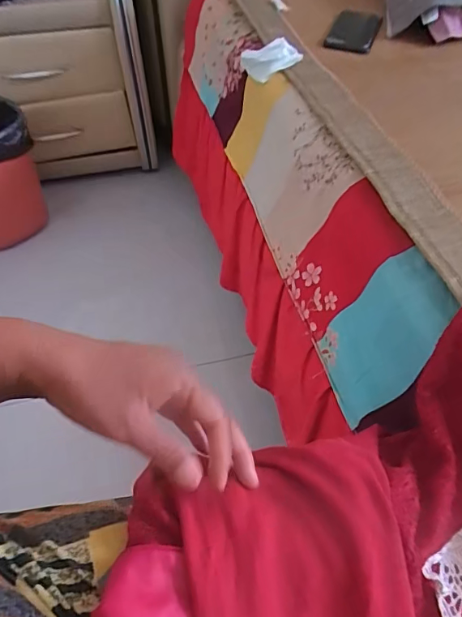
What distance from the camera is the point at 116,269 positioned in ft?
5.72

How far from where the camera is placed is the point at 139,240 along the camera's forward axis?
1692 millimetres

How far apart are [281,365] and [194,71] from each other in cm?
73.2

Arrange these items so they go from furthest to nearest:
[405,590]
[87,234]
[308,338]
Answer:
[87,234], [308,338], [405,590]

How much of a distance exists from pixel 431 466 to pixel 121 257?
152.7 cm

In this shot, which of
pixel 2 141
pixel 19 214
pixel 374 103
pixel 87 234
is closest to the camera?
pixel 374 103

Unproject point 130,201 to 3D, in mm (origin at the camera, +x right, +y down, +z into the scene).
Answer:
(-336, -359, 1608)

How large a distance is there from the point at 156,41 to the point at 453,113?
87.3cm

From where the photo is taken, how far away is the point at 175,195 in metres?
1.59

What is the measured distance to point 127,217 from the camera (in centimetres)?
163.9

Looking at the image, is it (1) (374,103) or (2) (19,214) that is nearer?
(1) (374,103)

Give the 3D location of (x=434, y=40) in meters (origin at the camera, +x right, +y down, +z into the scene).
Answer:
(0.326, -0.427, 0.756)

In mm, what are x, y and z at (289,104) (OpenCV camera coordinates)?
(83, -285, 666)

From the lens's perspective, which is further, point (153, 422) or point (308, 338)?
point (308, 338)

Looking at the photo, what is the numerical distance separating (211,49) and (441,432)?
861mm

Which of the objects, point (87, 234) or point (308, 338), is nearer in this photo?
point (308, 338)

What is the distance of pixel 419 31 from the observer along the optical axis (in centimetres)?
75.4

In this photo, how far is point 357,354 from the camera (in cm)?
49.0

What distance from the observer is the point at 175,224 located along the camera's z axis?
1.65 m

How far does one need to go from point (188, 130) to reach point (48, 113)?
44.4 centimetres

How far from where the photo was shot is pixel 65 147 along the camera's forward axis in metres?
1.42

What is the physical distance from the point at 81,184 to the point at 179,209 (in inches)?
12.56

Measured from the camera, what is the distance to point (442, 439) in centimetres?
33.8
